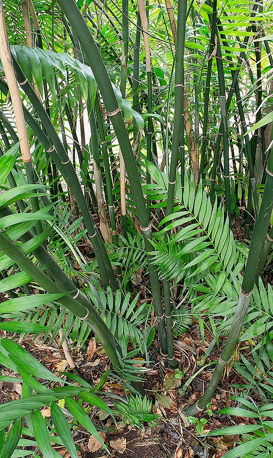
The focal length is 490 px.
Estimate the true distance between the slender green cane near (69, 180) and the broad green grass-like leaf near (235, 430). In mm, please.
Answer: Roughly 783 millimeters in a straight line.
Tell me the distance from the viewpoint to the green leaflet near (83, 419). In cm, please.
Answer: 98.5 centimeters or so.
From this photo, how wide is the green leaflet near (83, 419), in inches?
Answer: Around 0.8 inches, I'd say.
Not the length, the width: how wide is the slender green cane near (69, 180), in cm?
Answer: It's about 2.9 centimeters across.
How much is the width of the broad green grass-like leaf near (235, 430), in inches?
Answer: Best guess: 0.7 inches.
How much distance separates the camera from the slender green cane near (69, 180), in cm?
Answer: That's 134.2 centimeters.
